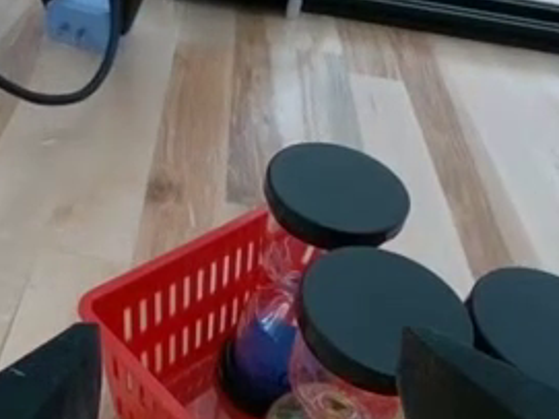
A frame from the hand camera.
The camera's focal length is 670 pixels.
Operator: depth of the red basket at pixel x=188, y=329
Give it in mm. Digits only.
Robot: 262
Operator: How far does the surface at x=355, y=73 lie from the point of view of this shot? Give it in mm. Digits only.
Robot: 528
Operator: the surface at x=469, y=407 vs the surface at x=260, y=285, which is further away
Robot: surface at x=260, y=285
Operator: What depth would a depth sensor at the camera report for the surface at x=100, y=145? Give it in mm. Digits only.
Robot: 382
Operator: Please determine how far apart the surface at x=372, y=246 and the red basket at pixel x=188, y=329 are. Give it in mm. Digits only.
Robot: 92
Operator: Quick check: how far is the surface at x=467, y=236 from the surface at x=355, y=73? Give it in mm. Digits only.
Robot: 187
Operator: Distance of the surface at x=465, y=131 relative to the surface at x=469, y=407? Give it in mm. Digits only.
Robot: 426
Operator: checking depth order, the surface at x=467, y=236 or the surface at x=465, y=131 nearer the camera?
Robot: surface at x=467, y=236
